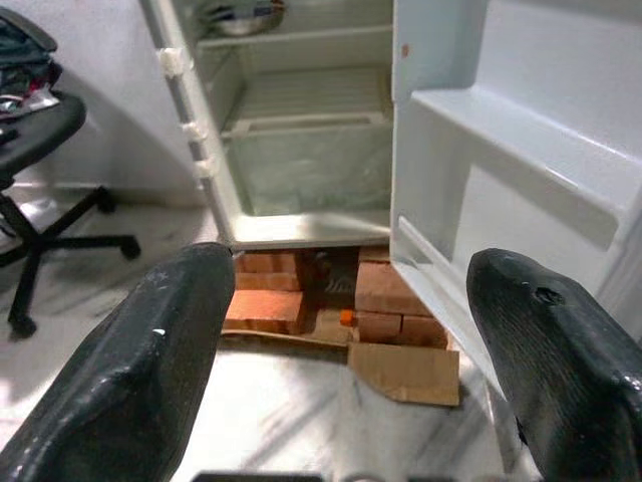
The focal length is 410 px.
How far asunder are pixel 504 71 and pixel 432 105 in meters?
0.085

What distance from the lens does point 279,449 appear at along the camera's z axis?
79.1cm

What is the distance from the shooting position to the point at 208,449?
80.0 centimetres

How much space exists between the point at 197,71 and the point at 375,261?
508 millimetres

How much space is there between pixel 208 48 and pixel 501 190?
57.0 centimetres

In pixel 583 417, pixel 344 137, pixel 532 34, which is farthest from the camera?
pixel 344 137

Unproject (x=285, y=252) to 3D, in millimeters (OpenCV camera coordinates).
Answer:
(-91, 26, 920)

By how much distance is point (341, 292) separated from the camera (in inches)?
41.06

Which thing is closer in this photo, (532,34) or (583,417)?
(583,417)

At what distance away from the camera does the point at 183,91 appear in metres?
0.664

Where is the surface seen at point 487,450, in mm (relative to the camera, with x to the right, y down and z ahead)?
(306, 396, 762)

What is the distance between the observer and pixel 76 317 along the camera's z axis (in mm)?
1073

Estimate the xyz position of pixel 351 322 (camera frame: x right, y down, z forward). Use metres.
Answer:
(0.062, 0.194, 0.964)

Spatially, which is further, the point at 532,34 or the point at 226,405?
the point at 226,405

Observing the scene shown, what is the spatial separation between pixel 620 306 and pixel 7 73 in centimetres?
122.3

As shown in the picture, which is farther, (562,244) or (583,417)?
(562,244)

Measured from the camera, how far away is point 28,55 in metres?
0.943

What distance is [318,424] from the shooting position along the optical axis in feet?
2.692

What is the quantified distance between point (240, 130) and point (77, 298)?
728 mm

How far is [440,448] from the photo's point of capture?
77.2cm

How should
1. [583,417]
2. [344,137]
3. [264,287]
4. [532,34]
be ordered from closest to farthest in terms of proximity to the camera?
[583,417]
[532,34]
[344,137]
[264,287]

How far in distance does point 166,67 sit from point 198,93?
80 millimetres

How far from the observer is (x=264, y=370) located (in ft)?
3.003
